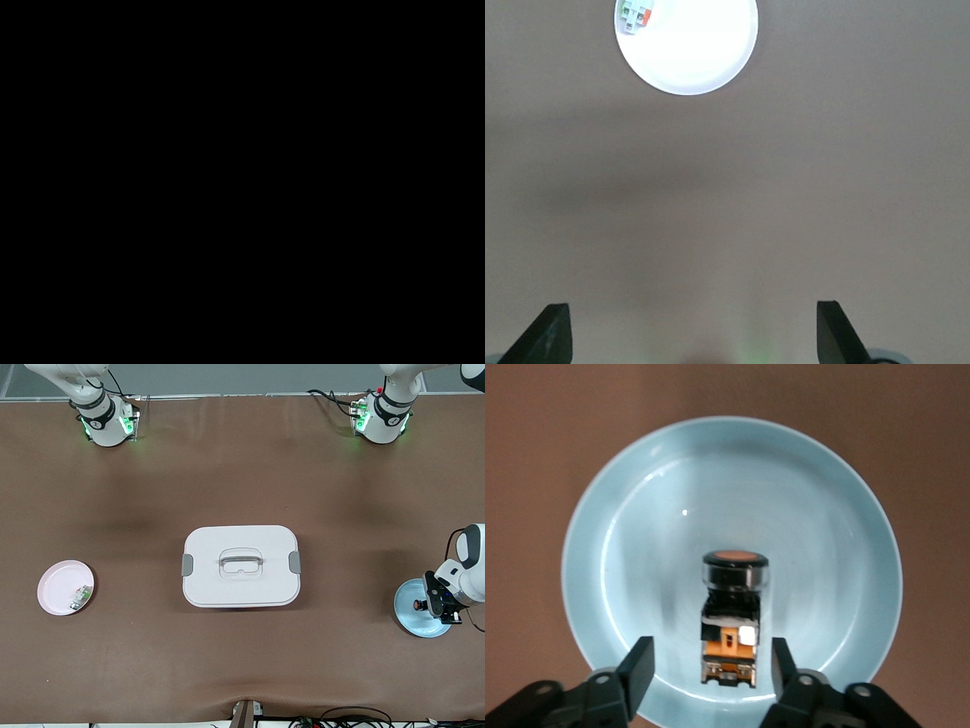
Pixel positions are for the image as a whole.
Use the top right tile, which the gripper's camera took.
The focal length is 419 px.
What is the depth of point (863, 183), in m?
0.618
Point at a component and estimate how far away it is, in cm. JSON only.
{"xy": [637, 2], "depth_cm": 50.8}
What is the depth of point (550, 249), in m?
0.639
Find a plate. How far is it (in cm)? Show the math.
Pixel: (699, 39)
Edge pixels: (615, 20), (758, 20)
Apparent size = 758 - 615 = 143 px
Physical size ~ 18.4 cm
Distance from the camera = focal length * physical size / apparent size = 419 * 18.4 / 143 = 53.9 cm
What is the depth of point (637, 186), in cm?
61.3
